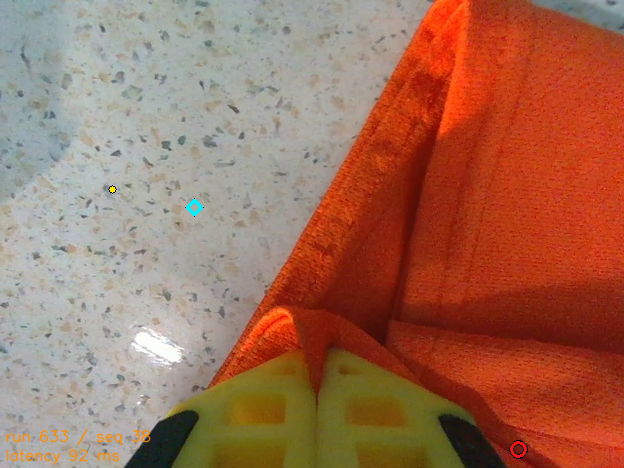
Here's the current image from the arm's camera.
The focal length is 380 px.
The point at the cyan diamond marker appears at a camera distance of 109 mm.
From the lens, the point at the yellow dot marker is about 109 mm away.
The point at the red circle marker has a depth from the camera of 103 mm.
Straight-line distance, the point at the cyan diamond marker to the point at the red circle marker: 112 mm.
